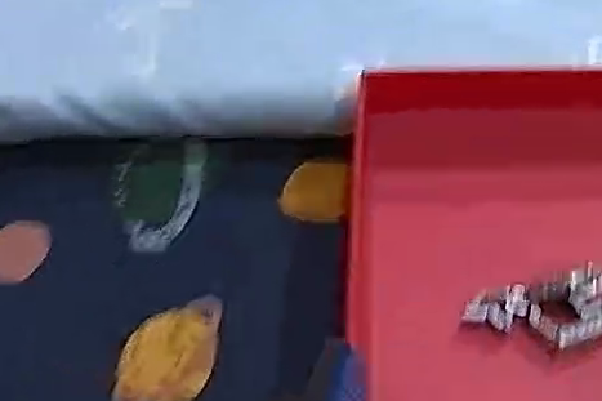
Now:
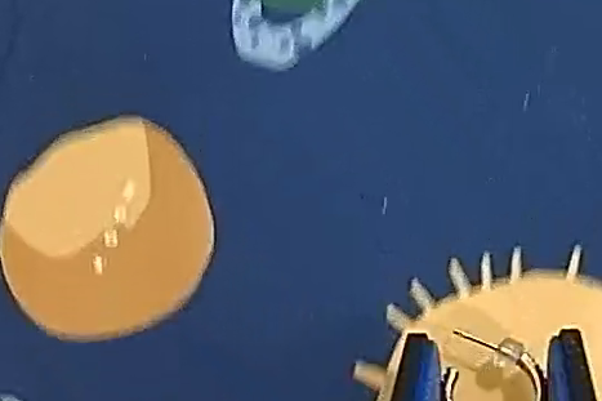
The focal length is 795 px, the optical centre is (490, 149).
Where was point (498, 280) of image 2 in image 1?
out of view
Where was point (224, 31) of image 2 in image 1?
out of view
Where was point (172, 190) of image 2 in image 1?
out of view
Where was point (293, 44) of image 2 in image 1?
out of view
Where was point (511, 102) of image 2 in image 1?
out of view
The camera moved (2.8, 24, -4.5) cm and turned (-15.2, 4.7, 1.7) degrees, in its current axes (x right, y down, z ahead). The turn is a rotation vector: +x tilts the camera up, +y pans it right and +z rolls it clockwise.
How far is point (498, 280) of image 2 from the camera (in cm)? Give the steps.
Match in image 1: out of view, so can't triangulate
Estimated depth ≈ 14.9 cm
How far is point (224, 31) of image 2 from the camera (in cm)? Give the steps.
Match in image 1: out of view, so can't triangulate
Estimated depth ≈ 17.1 cm
